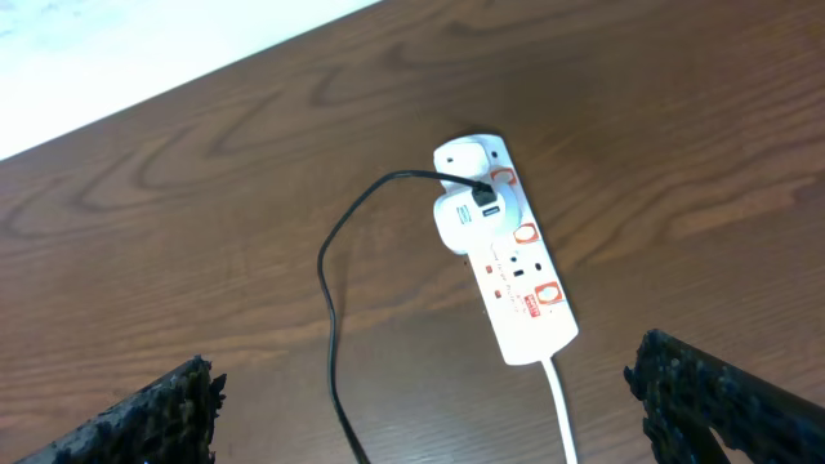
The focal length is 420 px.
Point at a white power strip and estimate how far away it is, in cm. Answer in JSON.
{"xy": [487, 231], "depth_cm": 33.7}
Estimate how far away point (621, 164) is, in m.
0.38
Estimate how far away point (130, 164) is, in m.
0.50
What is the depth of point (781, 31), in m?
0.37
